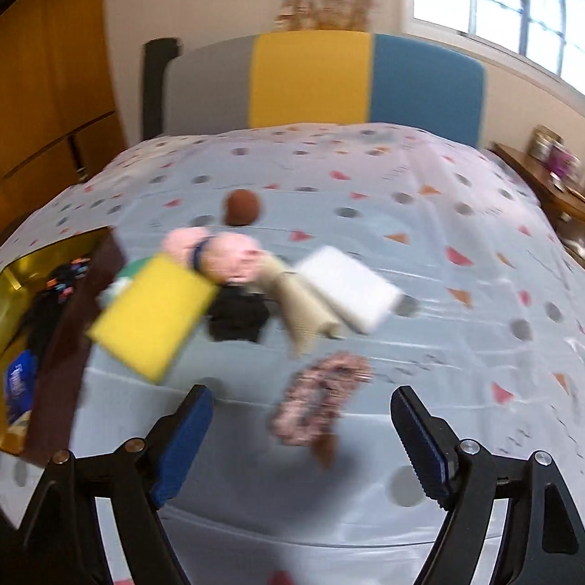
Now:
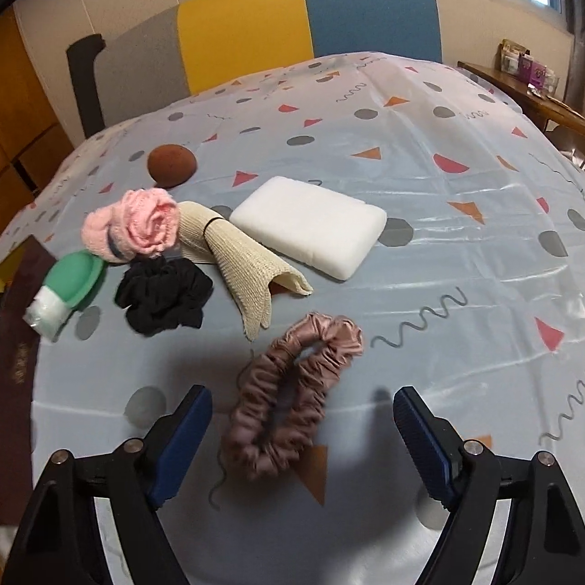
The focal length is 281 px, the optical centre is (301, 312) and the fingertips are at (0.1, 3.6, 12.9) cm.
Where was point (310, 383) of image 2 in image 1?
[335, 393]
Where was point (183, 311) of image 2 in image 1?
[250, 329]
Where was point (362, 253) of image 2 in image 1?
[381, 318]
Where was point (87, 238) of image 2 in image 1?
[168, 250]
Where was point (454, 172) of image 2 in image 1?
[459, 264]
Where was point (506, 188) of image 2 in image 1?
[496, 282]
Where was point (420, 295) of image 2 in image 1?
[413, 352]
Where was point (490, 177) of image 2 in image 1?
[485, 272]
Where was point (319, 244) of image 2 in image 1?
[354, 306]
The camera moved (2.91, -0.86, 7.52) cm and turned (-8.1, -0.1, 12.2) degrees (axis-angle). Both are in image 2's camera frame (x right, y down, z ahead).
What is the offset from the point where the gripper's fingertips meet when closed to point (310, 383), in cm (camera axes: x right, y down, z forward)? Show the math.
Match in image 1: (335, 393)
Lens distortion: small
Without the rotation = (335, 393) rotated by (8.1, 0.1, -12.2) degrees = (346, 343)
Disparity in y = 343 - 383 = -40 px
Pixels from centre = 343 - 312 = 31 px
Depth = (focal length * move down - pixels from centre * move ahead) / disparity = (281 * (-0.86) - 31 * 7.52) / (-40) = (-241.66 - 233.12) / (-40) = -474.78 / (-40) = 11.9 cm
Right of the camera = (x - centre x) * depth / focal length = (310 - 301) * 11.9 / 281 = 0.4 cm
Down from the camera = (y - centre y) * depth / focal length = (383 - 312) * 11.9 / 281 = 3.0 cm
Offset = (right, down, depth) - fingertips = (0.4, 3.0, 11.9) - (0.1, 3.6, 12.9) = (0.3, -0.6, -1.0) cm
Between the fingers? yes
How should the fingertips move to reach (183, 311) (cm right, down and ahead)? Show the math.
Match in image 1: (250, 329)
Lens distortion: too large to triangulate
Estimated depth ~ 15.4 cm
Right of the camera ~ -6.9 cm
Down from the camera ~ -0.1 cm
Offset = (right, down, depth) - fingertips = (-6.9, -0.1, 15.4) - (0.1, 3.6, 12.9) = (-7.0, -3.7, 2.5) cm
Between the fingers? no
